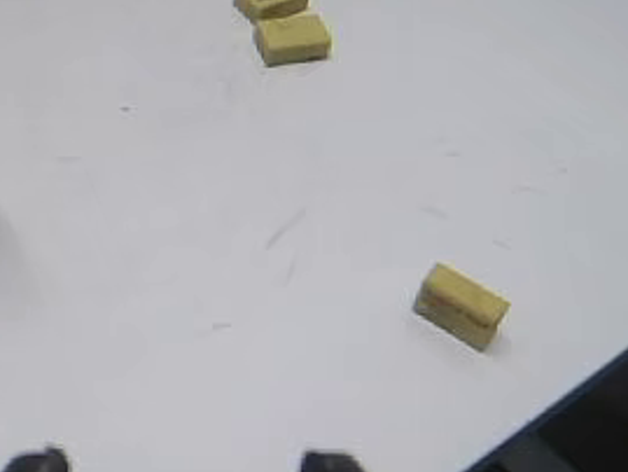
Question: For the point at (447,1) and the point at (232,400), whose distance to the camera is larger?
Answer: The point at (447,1)

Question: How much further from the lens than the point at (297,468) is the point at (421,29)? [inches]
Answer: 6.9 inches

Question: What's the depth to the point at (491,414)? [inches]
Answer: 17.1 inches

